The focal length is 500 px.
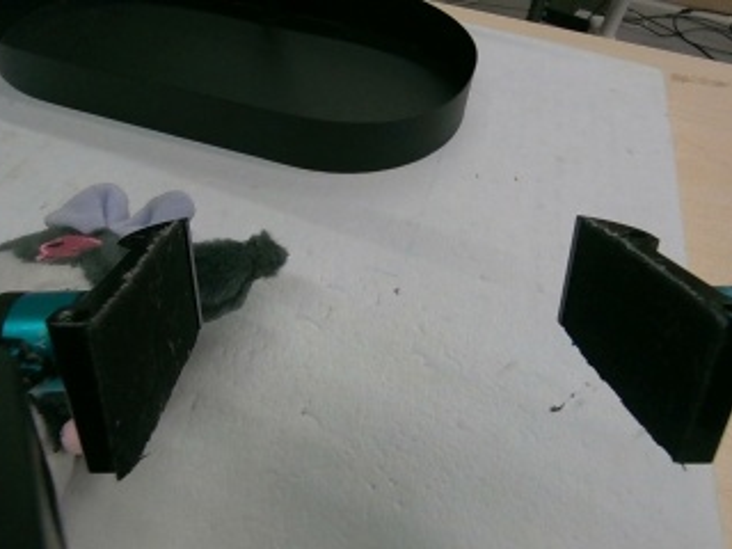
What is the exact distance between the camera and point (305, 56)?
0.32 m

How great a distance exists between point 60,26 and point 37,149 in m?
0.13

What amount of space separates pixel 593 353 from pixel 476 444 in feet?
0.27

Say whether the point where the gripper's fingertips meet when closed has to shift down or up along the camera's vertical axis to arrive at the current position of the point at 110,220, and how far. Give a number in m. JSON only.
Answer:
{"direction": "up", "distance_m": 0.024}

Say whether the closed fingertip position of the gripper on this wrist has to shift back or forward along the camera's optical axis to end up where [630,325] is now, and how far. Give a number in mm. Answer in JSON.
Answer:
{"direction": "back", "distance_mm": 24}

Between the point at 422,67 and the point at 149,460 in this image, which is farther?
the point at 422,67

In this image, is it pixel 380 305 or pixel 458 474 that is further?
pixel 380 305

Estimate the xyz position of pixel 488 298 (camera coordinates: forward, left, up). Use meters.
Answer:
(0.208, -0.050, -0.010)

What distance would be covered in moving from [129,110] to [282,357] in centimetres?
16.3

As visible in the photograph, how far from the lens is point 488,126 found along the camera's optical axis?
287 millimetres

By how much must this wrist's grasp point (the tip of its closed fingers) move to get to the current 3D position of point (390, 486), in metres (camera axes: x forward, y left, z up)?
(0.044, -0.005, -0.060)

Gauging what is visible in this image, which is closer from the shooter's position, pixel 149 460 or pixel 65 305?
pixel 65 305

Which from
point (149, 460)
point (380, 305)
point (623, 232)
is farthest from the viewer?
point (380, 305)

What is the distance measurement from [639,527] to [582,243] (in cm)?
10.9

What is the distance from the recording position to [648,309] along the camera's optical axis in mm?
84

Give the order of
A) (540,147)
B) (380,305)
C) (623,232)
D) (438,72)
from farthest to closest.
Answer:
1. (438,72)
2. (540,147)
3. (380,305)
4. (623,232)

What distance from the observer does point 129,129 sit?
0.841 ft

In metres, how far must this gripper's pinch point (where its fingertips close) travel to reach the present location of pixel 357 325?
0.08

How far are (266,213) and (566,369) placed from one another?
5.56 inches

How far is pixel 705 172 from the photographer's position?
1.026ft

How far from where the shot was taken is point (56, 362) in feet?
0.24

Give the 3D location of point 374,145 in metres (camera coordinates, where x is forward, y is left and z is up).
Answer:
(0.240, -0.004, 0.062)

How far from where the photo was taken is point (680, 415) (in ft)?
0.26

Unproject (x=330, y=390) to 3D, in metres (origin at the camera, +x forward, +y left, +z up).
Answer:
(0.175, 0.013, -0.041)

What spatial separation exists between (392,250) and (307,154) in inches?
2.61

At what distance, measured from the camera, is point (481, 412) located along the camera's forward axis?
0.576 feet

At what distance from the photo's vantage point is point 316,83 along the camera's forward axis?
11.82 inches
